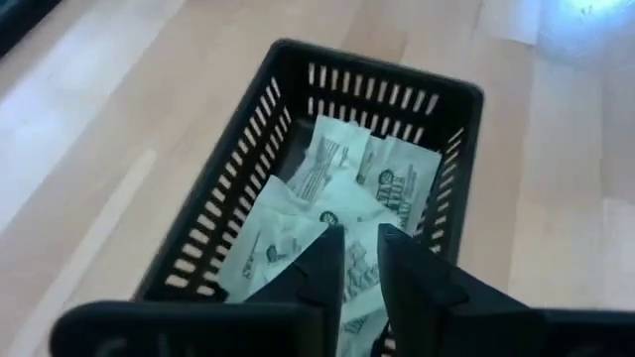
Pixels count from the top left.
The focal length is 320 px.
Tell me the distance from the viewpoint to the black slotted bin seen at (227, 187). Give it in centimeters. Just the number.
15.7
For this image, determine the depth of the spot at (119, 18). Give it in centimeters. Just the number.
26.6
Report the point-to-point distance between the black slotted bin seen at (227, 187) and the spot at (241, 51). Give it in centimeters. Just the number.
14.0
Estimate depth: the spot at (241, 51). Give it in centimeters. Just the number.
24.8
